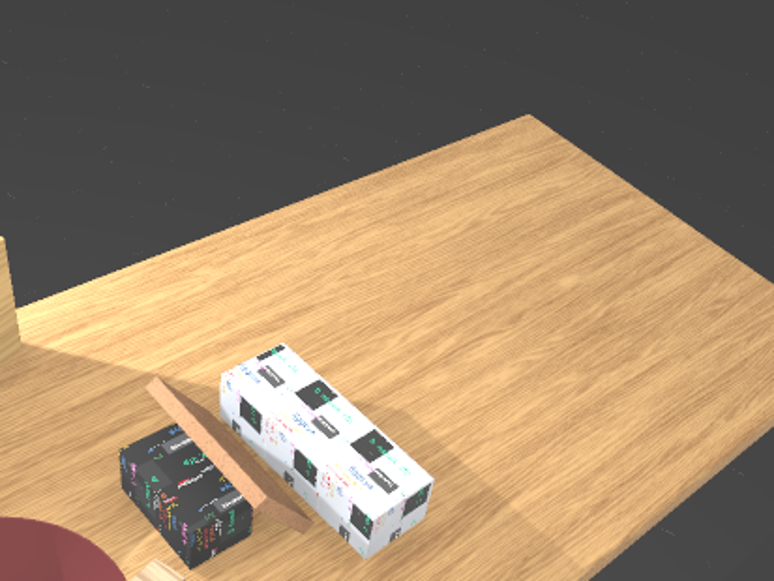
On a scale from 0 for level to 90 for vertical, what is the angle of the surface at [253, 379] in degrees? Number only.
0

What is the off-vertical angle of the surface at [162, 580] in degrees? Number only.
89

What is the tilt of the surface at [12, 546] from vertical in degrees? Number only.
36

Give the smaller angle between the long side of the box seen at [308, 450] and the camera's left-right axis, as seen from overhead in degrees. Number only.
47

